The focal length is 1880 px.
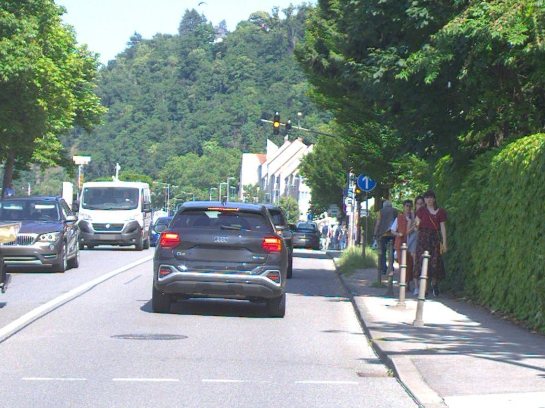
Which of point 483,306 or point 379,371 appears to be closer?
point 379,371

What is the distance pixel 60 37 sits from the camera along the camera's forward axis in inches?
2685

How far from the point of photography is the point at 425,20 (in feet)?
94.5

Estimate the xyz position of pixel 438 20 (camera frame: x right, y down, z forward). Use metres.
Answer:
(2.54, -2.81, 28.98)

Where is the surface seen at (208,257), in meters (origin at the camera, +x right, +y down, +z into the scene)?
(-0.82, 0.68, 24.07)

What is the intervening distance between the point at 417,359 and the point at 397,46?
56.8 feet

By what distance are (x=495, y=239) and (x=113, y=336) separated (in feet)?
31.4

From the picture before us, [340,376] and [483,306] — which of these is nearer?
[340,376]

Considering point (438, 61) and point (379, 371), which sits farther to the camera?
point (438, 61)

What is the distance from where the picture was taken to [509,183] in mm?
26955

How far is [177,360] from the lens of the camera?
1758cm

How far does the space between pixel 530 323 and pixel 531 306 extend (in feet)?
4.96

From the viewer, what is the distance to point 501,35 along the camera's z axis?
26.6 m

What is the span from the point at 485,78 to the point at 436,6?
77.7 inches

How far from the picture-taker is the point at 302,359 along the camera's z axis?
59.2 ft

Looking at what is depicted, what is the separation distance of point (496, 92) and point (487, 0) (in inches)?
65.2

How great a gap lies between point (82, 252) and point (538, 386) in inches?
929

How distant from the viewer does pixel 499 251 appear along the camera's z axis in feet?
92.9

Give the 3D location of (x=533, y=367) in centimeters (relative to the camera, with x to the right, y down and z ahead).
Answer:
(226, 141, 1633)

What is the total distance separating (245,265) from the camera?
24.0 metres

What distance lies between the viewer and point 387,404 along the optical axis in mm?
13966
